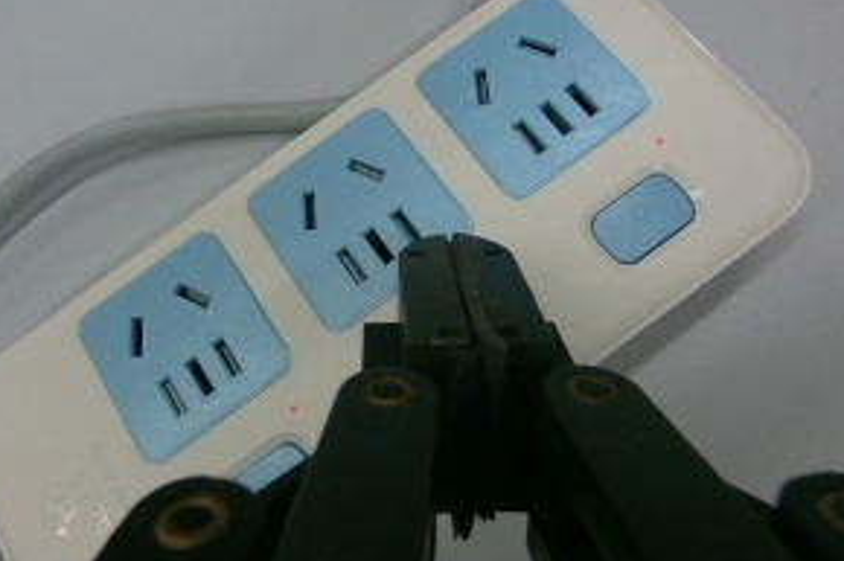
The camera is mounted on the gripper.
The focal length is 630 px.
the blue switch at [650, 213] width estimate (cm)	1.1
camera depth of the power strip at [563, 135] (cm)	12.1
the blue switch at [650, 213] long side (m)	0.018
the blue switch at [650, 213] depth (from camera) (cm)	11.5
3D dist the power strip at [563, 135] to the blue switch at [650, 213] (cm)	2.2
